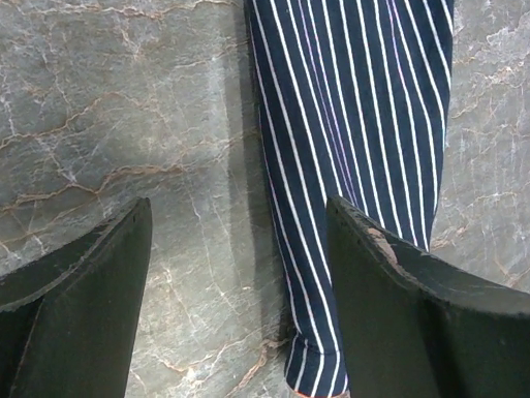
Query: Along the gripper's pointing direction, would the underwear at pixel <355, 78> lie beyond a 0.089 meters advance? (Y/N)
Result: N.
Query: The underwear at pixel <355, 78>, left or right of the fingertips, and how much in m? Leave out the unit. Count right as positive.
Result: 0.050
